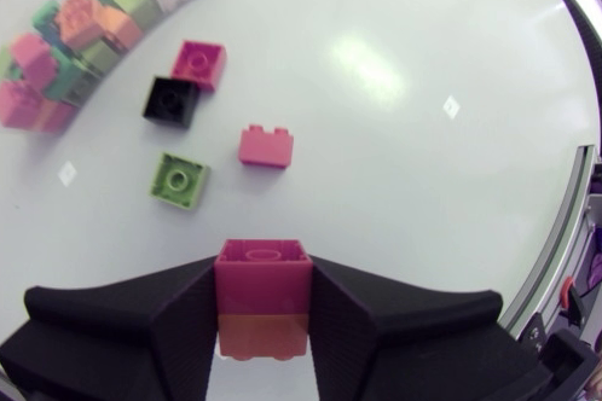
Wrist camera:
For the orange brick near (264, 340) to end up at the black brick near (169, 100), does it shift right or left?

left

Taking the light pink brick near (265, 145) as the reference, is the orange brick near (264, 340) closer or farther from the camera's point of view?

closer

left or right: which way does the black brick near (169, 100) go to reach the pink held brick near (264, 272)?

right

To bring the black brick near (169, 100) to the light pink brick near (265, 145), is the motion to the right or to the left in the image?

right

